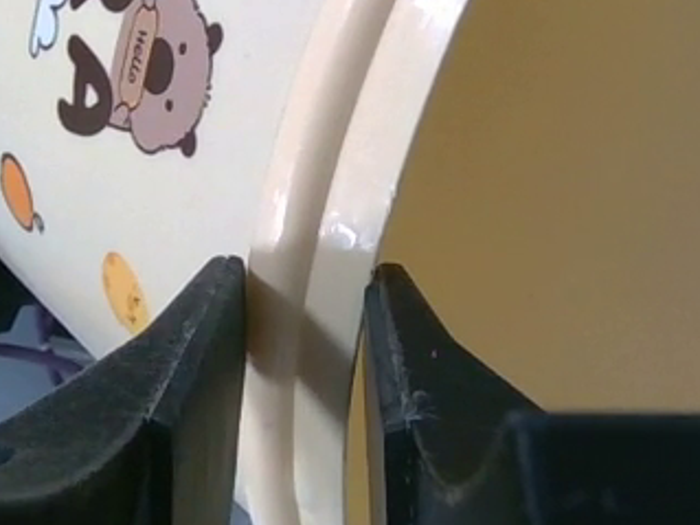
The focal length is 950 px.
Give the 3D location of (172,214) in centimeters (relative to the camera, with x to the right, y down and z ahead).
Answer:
(-3.0, -0.9, 16.3)

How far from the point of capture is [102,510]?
2.64 inches

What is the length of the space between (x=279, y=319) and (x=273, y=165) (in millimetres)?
23

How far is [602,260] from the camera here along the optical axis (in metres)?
0.23

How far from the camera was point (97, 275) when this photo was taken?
188 mm

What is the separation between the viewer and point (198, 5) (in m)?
0.15

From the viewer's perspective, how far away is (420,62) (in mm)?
127

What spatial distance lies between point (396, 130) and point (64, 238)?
0.09 m

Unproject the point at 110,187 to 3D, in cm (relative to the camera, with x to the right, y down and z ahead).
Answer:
(-4.4, -1.4, 17.6)

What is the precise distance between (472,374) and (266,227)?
0.170 ft

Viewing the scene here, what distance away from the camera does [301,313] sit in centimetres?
14.3

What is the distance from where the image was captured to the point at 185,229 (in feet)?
0.53

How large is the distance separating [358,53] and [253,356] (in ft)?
0.16

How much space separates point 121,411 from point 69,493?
0.03m

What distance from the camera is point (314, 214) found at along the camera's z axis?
0.451 ft

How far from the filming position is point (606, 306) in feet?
0.78

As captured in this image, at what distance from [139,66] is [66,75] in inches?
0.95

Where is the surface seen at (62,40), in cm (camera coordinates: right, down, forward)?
(-5.6, -4.3, 18.1)
